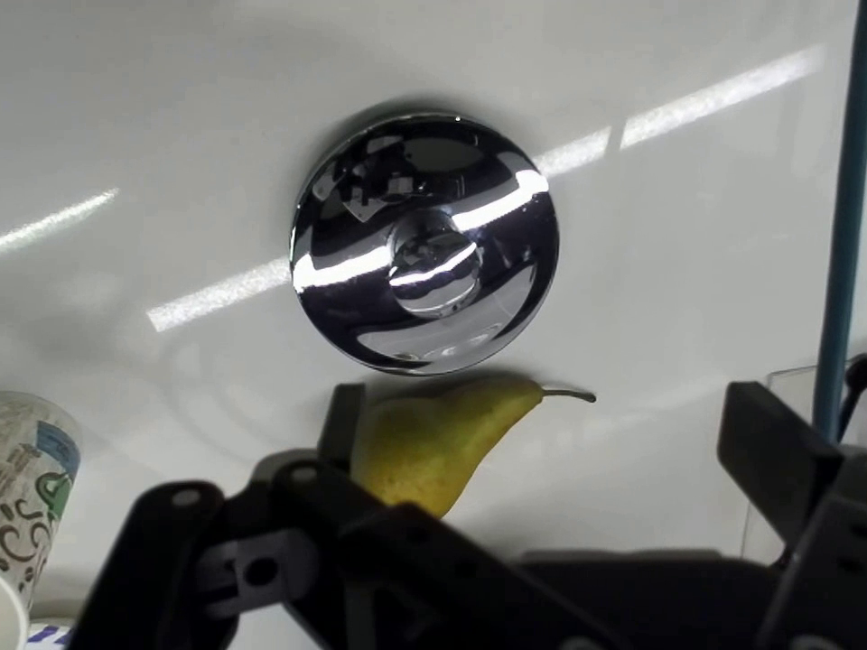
Is the round chrome lid too wide to fit in a gripper that opens to 9 cm? (yes/no) Answer: Yes.
Compared to the pear, which way vertically is the round chrome lid in the image, down or up? Answer: up
